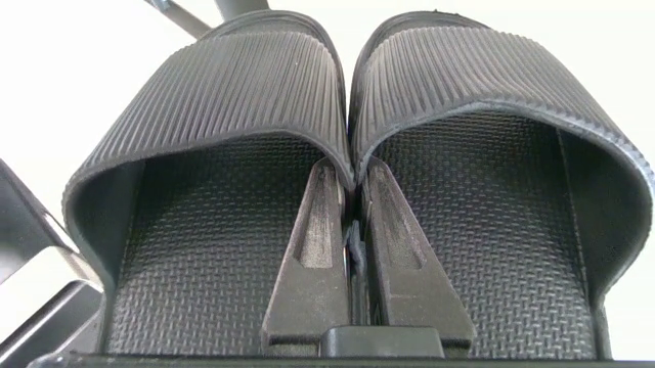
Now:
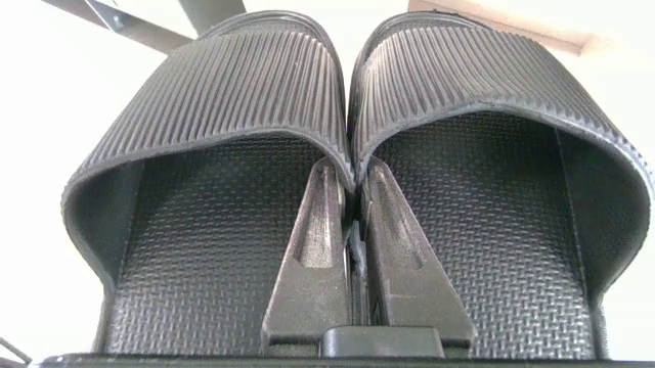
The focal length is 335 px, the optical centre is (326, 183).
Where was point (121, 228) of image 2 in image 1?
moved
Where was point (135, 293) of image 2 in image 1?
moved
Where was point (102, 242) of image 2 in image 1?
on the gripper
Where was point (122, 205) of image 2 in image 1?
moved
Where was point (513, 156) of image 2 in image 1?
moved
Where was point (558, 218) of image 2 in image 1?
moved
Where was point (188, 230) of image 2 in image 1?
moved
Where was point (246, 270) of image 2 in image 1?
moved
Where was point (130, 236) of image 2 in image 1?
moved
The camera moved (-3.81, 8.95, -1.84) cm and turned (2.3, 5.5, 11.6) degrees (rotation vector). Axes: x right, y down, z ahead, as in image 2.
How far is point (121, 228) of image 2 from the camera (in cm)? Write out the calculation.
In image 1: it moved, so can't triangulate
Estimated depth ≈ 12.1 cm
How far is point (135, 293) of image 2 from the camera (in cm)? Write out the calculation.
In image 1: it moved, so can't triangulate
Estimated depth ≈ 11.6 cm
